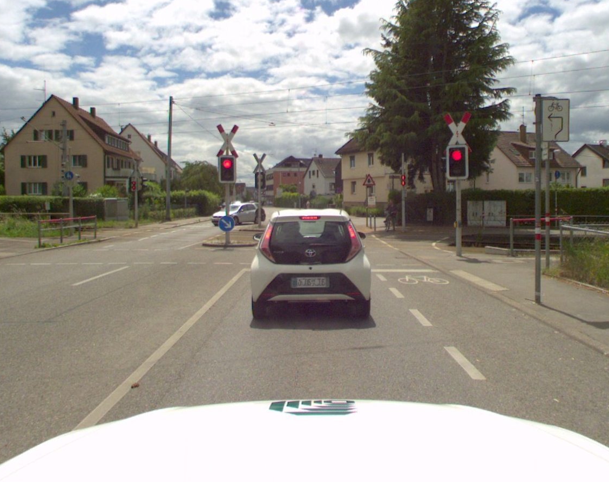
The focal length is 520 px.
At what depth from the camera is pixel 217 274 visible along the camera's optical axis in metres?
11.6

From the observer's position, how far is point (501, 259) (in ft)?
46.2

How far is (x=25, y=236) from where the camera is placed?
22986 mm

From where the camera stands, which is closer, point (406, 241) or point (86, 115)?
point (406, 241)

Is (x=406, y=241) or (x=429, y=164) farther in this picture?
(x=429, y=164)

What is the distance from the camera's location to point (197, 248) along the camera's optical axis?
17.9 meters

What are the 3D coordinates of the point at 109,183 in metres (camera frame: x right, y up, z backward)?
(-22.09, 6.46, -59.17)

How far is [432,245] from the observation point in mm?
20858

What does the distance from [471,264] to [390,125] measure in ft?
51.3

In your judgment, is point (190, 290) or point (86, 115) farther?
point (86, 115)

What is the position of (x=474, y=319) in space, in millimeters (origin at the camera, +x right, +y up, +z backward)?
(2213, -987, -6909)

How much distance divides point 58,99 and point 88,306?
5546 centimetres

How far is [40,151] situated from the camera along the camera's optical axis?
55060mm

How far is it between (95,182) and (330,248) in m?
54.3

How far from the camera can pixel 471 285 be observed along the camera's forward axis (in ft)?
32.3

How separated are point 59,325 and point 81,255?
10.2 m

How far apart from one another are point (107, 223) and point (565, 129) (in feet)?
103

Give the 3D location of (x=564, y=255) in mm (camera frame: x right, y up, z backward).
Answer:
(4980, -253, -10055)

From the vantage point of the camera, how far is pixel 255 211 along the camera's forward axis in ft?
104

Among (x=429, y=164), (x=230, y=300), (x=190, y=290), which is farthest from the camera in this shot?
(x=429, y=164)

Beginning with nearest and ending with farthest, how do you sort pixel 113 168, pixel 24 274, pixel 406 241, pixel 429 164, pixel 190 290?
pixel 190 290 → pixel 24 274 → pixel 406 241 → pixel 429 164 → pixel 113 168

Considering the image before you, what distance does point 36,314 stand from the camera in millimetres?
7512

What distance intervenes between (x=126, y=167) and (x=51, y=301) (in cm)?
6189
